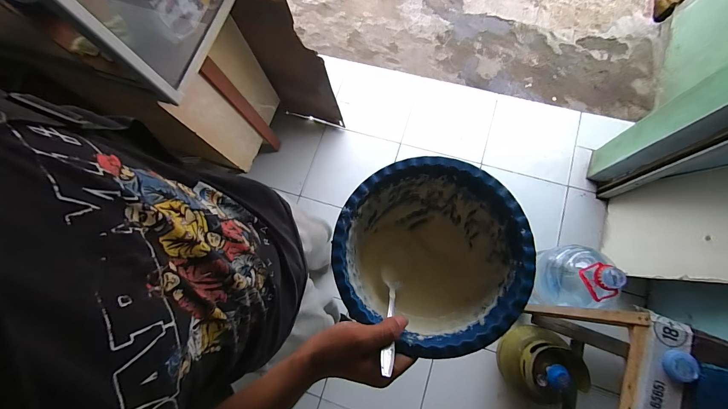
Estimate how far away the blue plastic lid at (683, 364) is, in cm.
65.4
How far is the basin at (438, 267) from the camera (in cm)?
40.1
